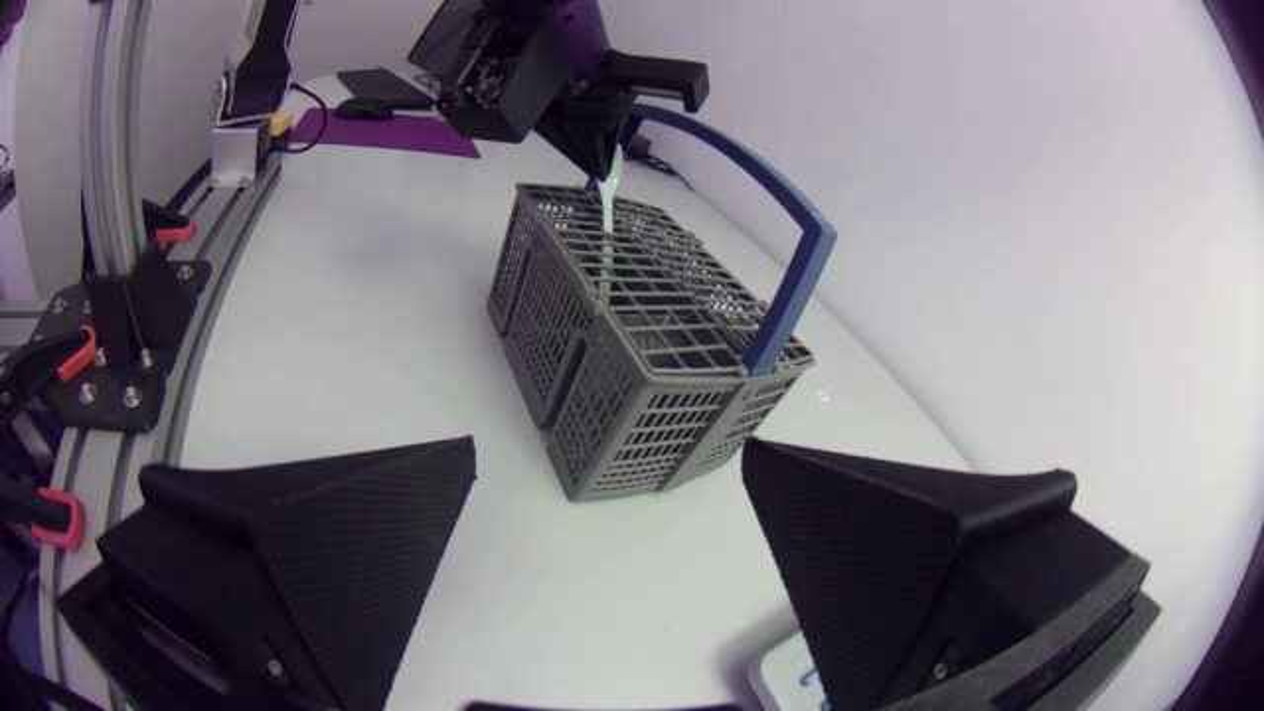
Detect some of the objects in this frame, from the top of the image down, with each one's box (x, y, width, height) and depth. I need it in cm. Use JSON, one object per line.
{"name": "black keyboard", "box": [336, 67, 98, 44], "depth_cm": 90.6}
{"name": "black computer mouse", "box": [334, 97, 59, 23], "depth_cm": 68.5}
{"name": "gray plastic cutlery basket", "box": [488, 105, 345, 395], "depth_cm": 21.1}
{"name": "purple mat", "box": [290, 109, 190, 49], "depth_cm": 70.4}
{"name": "white plastic object", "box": [749, 632, 81, 79], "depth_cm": 20.2}

